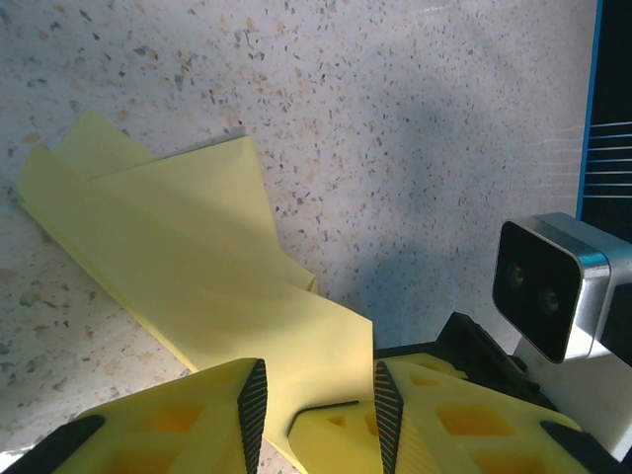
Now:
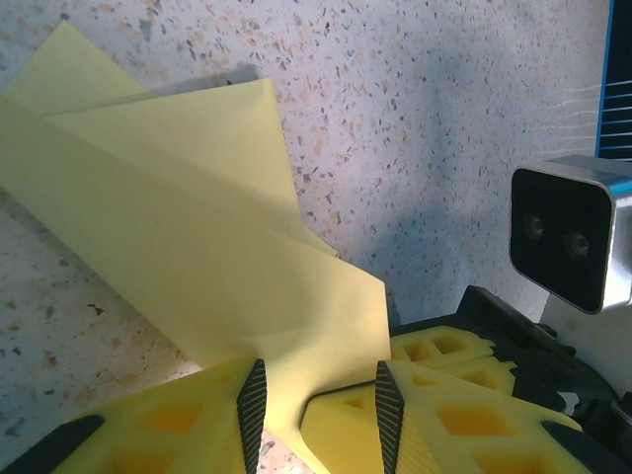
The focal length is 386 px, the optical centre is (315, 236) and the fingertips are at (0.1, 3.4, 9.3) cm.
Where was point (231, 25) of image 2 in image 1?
[244, 77]
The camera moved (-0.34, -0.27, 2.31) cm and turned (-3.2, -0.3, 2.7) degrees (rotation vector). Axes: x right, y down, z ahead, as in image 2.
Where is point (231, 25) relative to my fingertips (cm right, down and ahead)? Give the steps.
Same point in image 1: (244, 77)
Lens distortion: small
Without the rotation = (244, 77) rotated by (3.2, 0.3, -2.7) degrees = (236, 55)
Disparity in y = 55 - 25 = 30 px
Pixels from centre = 55 - 236 = -181 px
Depth = (focal length * move down - pixels from centre * move ahead) / disparity = (386 * (-0.27) - (-181) * 2.31) / 30 = (-104.22 - (-418.11)) / 30 = 313.89 / 30 = 10.5 cm
Right of the camera = (x - centre x) * depth / focal length = (231 - 315) * 10.5 / 386 = -2.3 cm
Down from the camera = (y - centre y) * depth / focal length = (25 - 236) * 10.5 / 386 = -5.7 cm
Offset = (right, down, depth) - fingertips = (-2.3, -5.7, 10.5) - (0.1, 3.4, 9.3) = (-2.4, -9.1, 1.2) cm
Is that point where the fingertips would close? no
